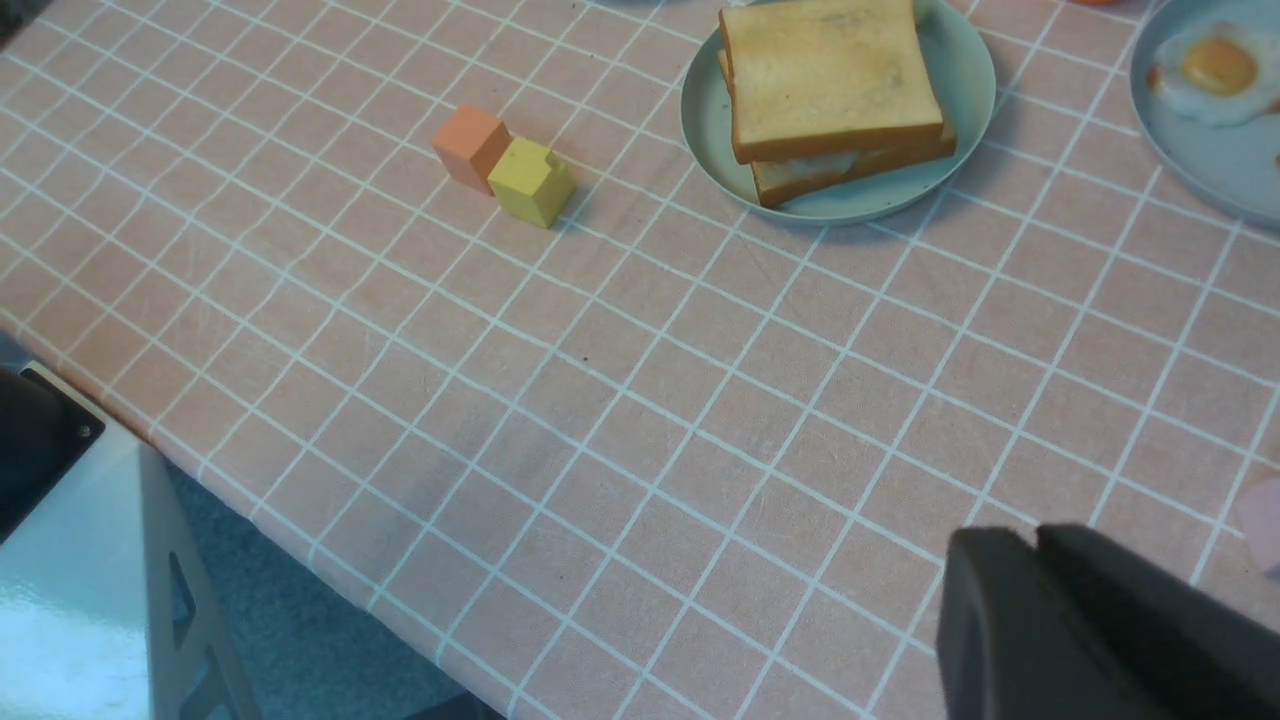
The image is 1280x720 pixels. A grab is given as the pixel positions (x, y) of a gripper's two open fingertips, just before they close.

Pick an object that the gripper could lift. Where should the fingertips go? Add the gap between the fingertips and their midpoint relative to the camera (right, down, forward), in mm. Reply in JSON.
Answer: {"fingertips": [[536, 251], [540, 137]], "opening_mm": 88, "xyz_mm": [-76, -115, 569]}

